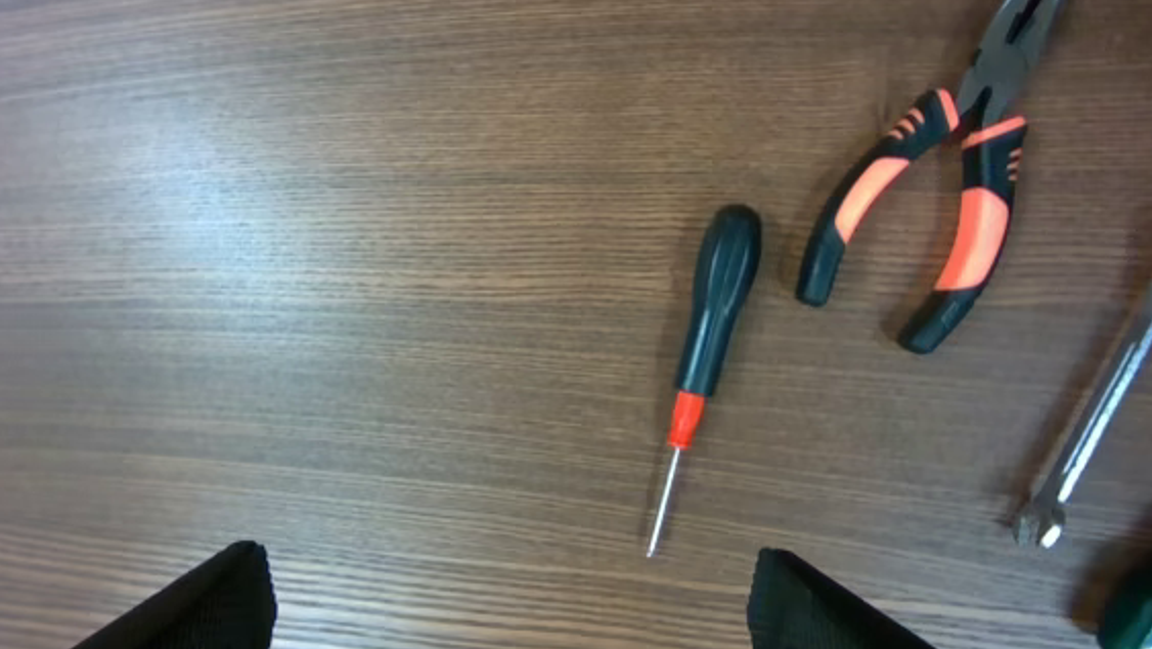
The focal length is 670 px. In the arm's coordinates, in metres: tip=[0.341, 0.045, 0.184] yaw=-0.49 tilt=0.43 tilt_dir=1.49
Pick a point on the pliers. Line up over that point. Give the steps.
Pliers: pixel (940, 117)
Where the gripper would land: (592, 398)
Offset right in the image ≈ 0.128 m
Offset up in the image ≈ 0.109 m
Image right, in the arm's axes = (cos(yaw), sin(yaw)) = (cos(-0.49), sin(-0.49)) = (0.882, -0.471)
Image up, in the arm's axes = (-sin(yaw), cos(yaw)) = (0.471, 0.882)
Move = offset right × image right + offset up × image up = 0.128 × (0.882, -0.471) + 0.109 × (0.471, 0.882) = (0.164, 0.036) m
Target = tip + move = (0.341, 0.045) + (0.164, 0.036) = (0.505, 0.081) m
Length of the move = √(0.164² + 0.036²) = 0.168 m
Lined up to begin with (within 0.02 m)? 0.168 ≥ 0.02, so no
